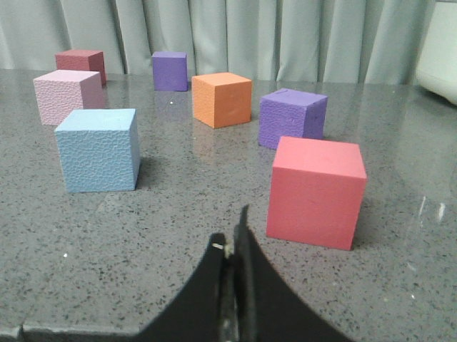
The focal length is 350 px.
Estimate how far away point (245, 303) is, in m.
0.077
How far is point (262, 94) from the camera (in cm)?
65.2
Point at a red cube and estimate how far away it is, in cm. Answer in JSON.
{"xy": [319, 176], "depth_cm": 23.4}
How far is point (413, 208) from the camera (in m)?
0.307
